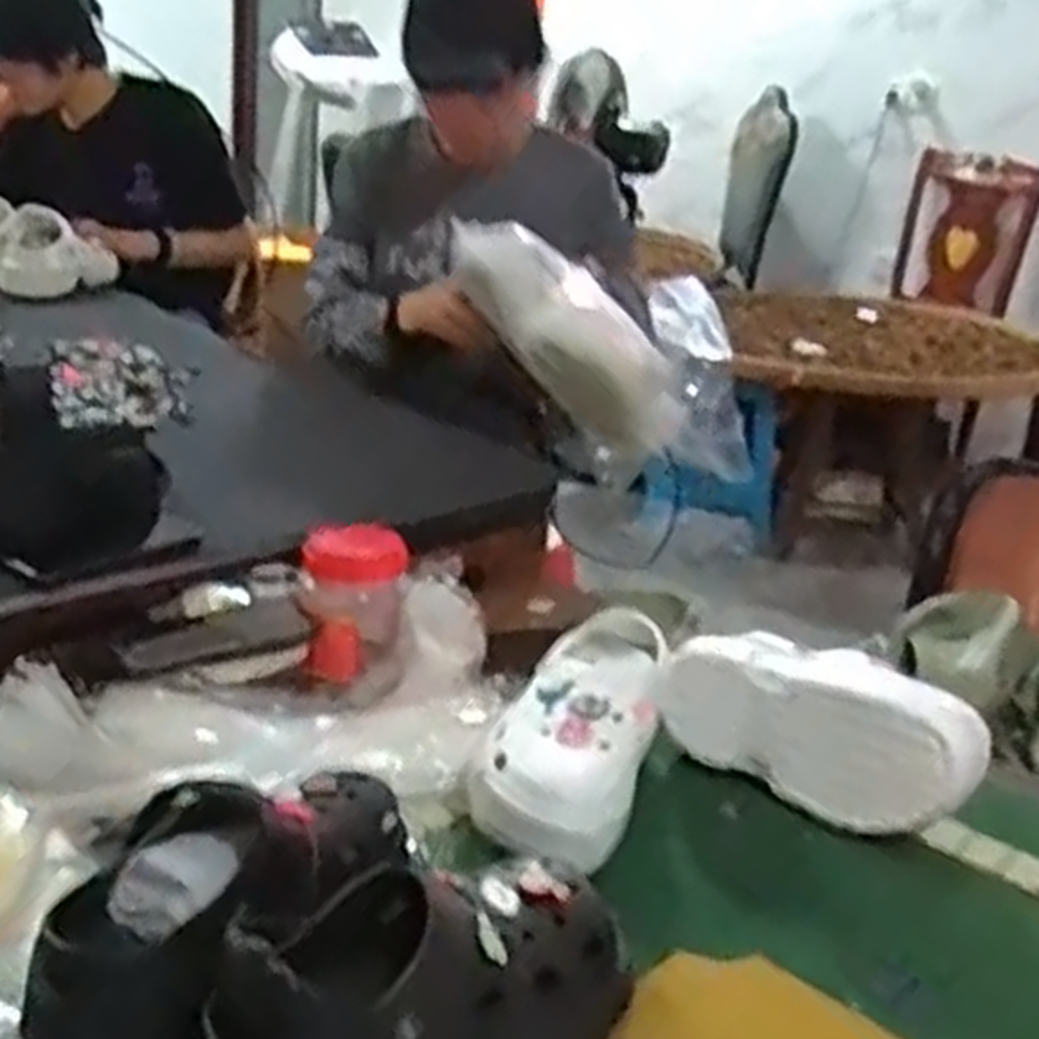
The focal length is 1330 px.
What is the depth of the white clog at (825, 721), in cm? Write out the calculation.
Endpoints: (668, 656), (969, 797)
Actual size ≈ 24.9 cm
Size in pixels = √((969 - 668)² + (797 - 656)²) = 332 px
Distance from the camera = focal length · actual size / size in pixels = 1330 · 24.9 / 332 = 99.8 cm
